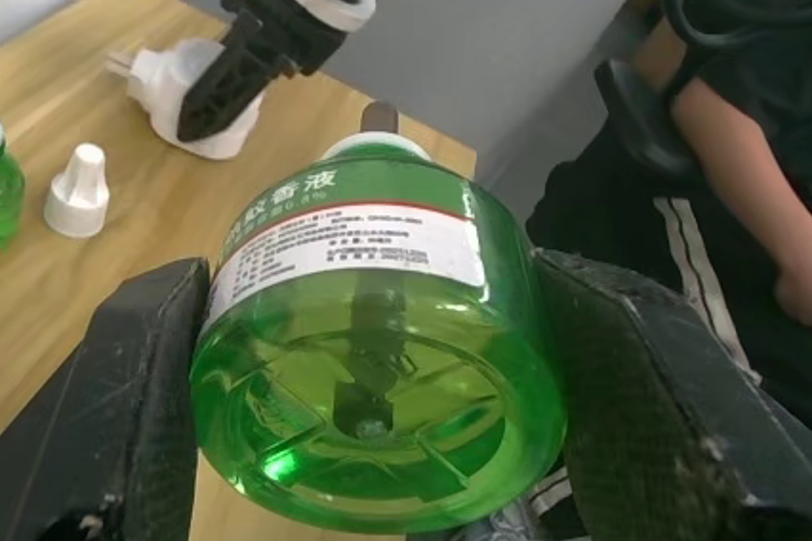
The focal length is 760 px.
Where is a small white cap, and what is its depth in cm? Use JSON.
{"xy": [77, 199], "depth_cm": 34.7}
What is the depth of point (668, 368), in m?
0.065
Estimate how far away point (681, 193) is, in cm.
87.8
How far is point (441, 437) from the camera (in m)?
0.088
